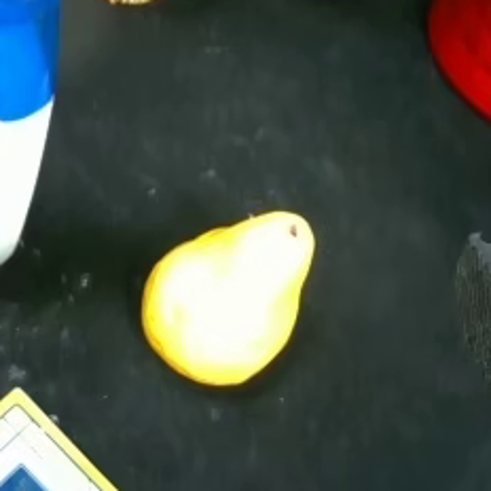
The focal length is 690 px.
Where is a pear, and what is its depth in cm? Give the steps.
Pixel: (225, 284)
Edge pixels: (199, 382), (242, 222)
Size in pixels = √((242 − 199)² + (382 − 222)²) = 166 px
Real size ≈ 7.3 cm
Distance from the camera = focal length × real size / size in pixels = 690 × 7.3 / 166 = 30.3 cm
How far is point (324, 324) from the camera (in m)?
0.357
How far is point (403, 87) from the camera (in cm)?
44.7
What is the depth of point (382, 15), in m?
0.469
